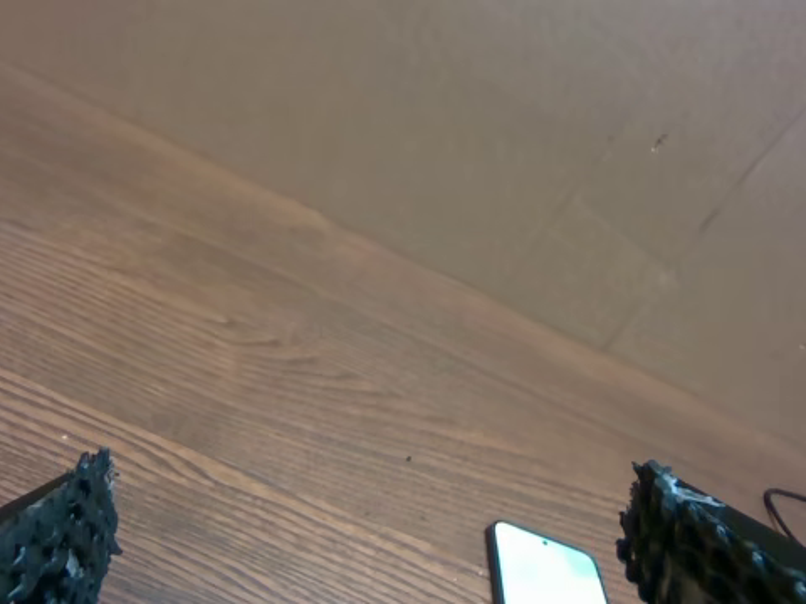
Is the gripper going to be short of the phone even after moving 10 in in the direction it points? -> no
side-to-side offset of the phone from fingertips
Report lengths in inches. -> 3.9 to the right
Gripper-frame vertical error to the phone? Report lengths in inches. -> 8.4 down
